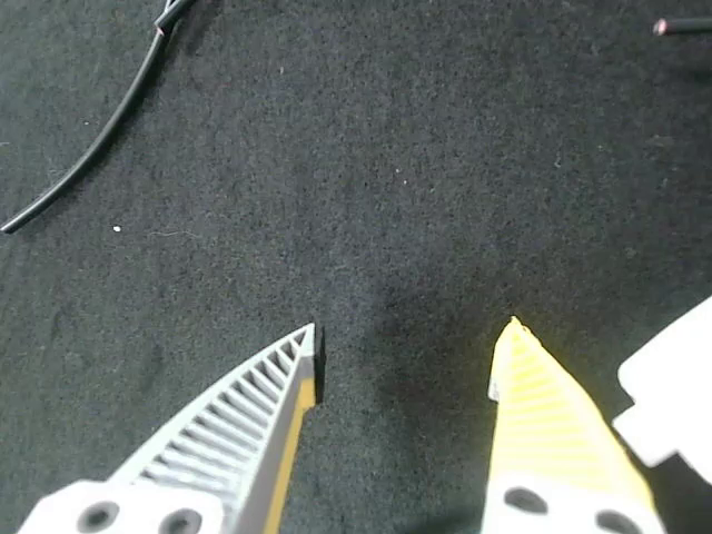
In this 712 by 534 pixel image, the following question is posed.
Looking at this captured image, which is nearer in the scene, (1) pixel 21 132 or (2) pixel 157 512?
(2) pixel 157 512

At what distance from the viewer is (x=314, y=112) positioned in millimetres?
155

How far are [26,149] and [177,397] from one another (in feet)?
0.37

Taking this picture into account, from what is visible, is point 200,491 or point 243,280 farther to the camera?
point 243,280

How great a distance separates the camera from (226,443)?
0.09m

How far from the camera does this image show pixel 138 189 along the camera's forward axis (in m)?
0.17

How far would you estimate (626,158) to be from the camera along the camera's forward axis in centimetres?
12.7

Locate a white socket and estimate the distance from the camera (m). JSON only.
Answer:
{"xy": [668, 401], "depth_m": 0.104}

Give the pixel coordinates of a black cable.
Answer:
[106, 139]

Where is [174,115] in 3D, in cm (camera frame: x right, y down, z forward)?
(-5.7, -4.9, 17.1)

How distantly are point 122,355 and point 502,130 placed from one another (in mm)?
137

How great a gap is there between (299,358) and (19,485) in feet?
0.45

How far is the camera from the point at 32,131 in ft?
0.62

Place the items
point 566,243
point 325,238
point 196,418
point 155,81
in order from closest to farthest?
1. point 196,418
2. point 566,243
3. point 325,238
4. point 155,81

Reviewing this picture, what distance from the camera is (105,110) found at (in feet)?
0.59

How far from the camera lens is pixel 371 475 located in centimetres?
13.9

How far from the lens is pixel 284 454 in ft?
0.31

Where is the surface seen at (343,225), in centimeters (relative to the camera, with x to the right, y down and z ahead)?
(0.0, -1.1, 14.8)

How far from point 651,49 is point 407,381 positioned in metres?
0.10
